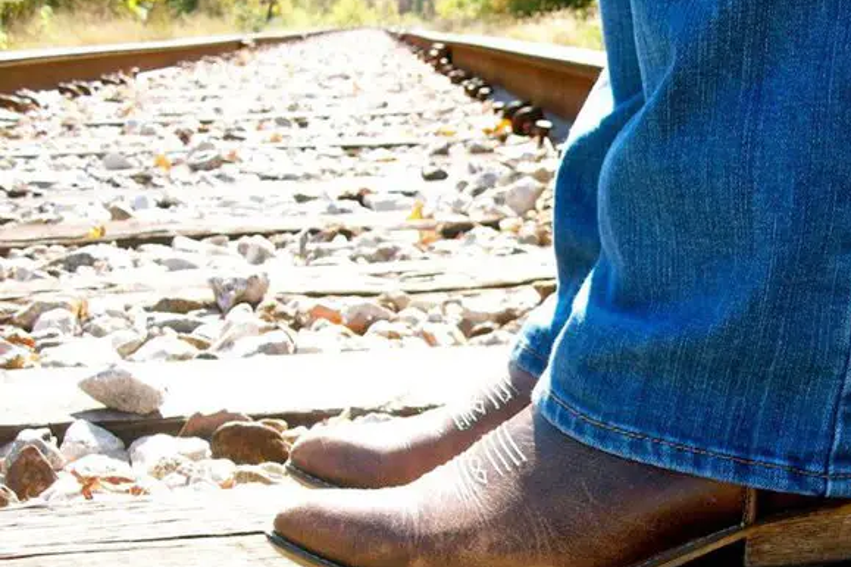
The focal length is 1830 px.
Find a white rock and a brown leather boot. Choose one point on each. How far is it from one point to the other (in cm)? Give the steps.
White rock: at (124, 389), depth ~ 111.4 cm
Brown leather boot: at (557, 523), depth ~ 82.1 cm
Gap across the image ~ 26.8 cm
Depth gap = 111.4 - 82.1 = 29.3 cm
Total distance = sqrt(gap across the image**2 + depth gap**2) = sqrt(26.8**2 + 29.3**2) = 39.7 cm
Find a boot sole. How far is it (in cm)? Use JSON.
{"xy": [757, 555], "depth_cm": 83.6}
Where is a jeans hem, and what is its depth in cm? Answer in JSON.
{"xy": [745, 460], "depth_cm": 79.0}
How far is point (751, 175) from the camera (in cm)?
76.7
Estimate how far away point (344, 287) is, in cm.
146.4
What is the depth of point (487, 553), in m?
0.825
